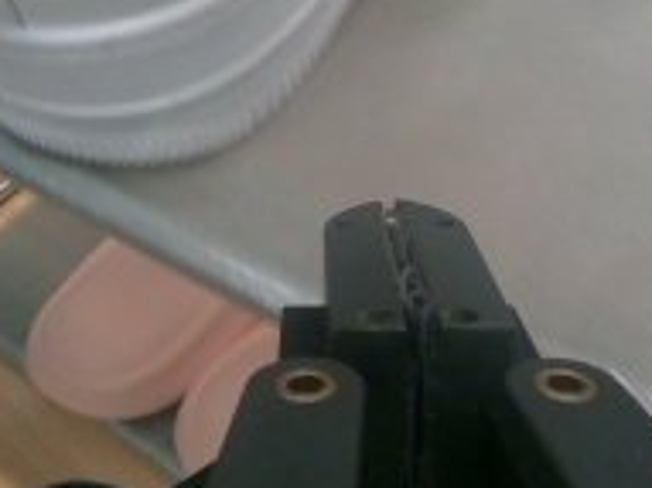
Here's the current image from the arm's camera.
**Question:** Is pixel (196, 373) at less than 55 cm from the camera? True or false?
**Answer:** True.

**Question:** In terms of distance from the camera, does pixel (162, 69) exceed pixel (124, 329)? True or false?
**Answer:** False.

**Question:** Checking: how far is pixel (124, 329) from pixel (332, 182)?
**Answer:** 19.7 cm.

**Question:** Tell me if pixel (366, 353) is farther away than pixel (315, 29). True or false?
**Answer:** False.

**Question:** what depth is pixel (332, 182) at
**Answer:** 16.7 cm.

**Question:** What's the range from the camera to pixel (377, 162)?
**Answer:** 17.2 cm.

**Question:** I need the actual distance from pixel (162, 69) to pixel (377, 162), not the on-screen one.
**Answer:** 5.3 cm.

